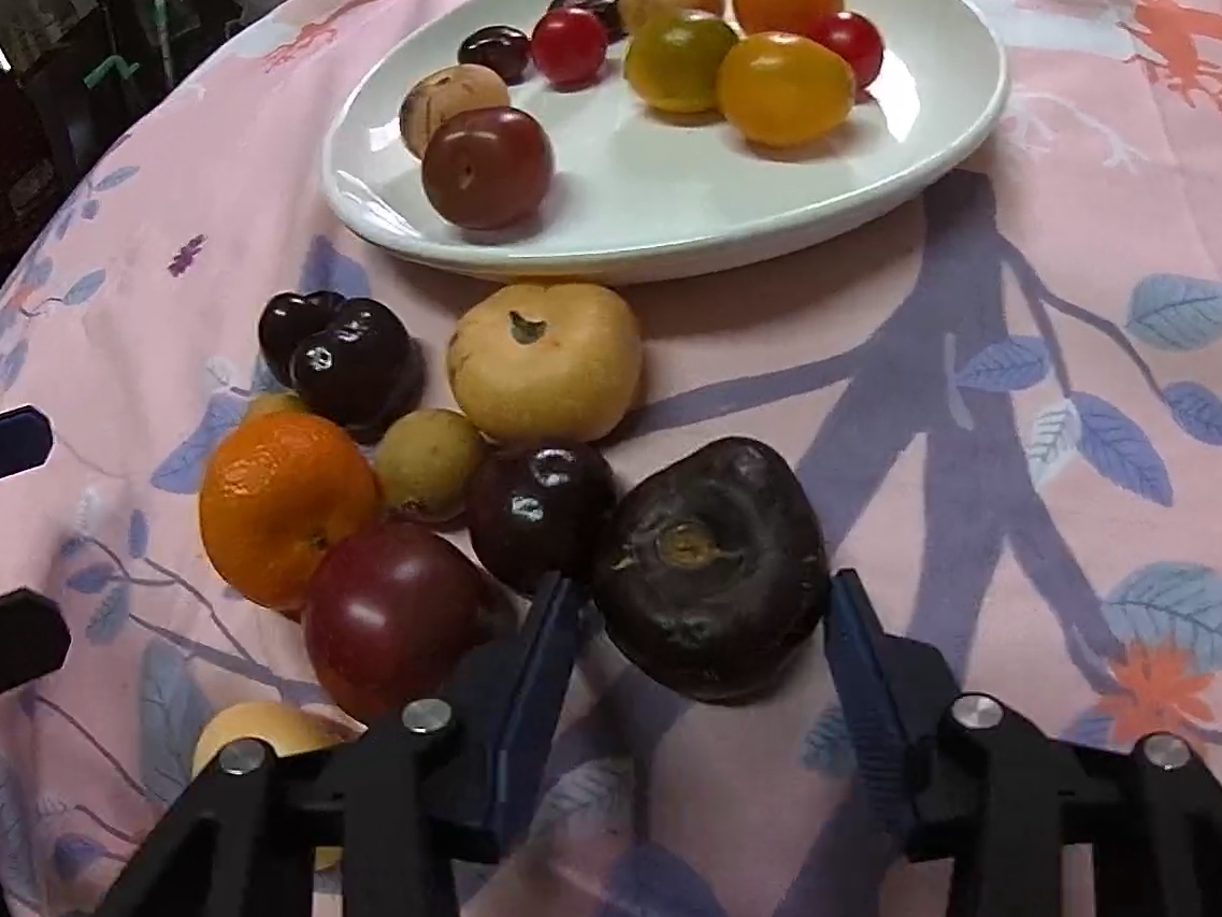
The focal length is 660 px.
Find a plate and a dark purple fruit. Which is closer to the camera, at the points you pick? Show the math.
Plate: pixel (650, 196), depth ≈ 19.8 cm
Dark purple fruit: pixel (537, 506), depth ≈ 12.5 cm
Depths: 12.5 < 19.8
Answer: dark purple fruit
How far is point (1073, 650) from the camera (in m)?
0.114
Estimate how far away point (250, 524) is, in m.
0.112
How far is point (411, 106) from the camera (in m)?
0.194
